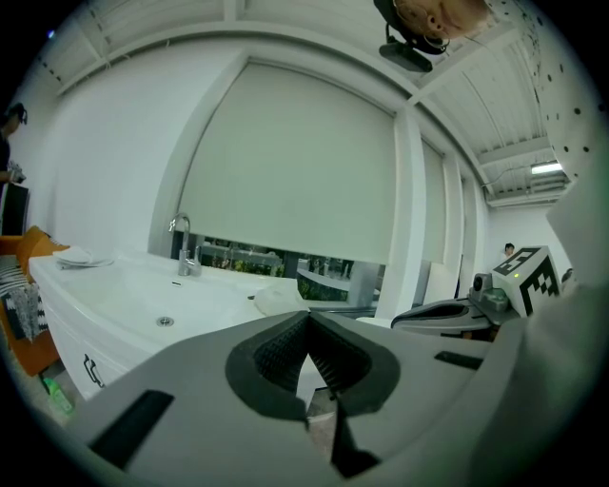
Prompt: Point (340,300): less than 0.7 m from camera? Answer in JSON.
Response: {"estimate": false}

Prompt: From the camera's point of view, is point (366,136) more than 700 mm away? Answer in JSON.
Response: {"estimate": true}

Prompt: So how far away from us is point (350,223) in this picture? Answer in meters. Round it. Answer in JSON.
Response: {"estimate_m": 0.95}

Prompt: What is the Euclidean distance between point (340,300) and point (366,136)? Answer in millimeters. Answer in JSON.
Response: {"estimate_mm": 1624}

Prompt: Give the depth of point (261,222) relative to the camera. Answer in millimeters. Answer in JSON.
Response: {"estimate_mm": 796}

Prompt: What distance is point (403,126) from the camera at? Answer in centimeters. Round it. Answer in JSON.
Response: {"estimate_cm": 100}

